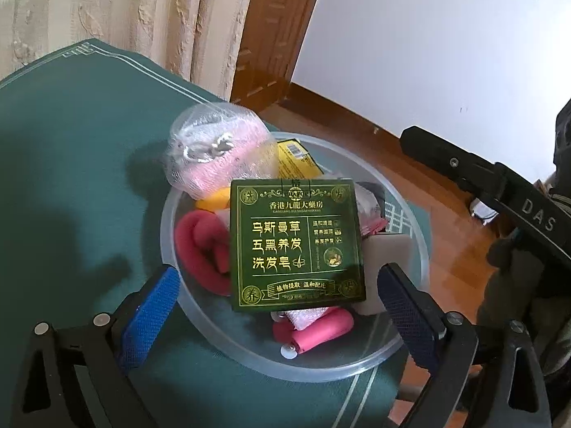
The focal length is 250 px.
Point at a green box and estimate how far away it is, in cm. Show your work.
Pixel: (297, 246)
Endpoints: (295, 179), (299, 309)
Apparent size = sqrt((299 - 295)**2 + (309 - 179)**2) = 130 px
Actual size ~ 6.5 cm
Depth = focal length * actual size / apparent size = 250 * 6.5 / 130 = 12.5 cm
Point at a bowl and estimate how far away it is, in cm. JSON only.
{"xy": [360, 364], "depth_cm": 12.6}
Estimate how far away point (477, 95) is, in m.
1.210
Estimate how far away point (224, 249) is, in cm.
15.6
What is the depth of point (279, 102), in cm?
182.7
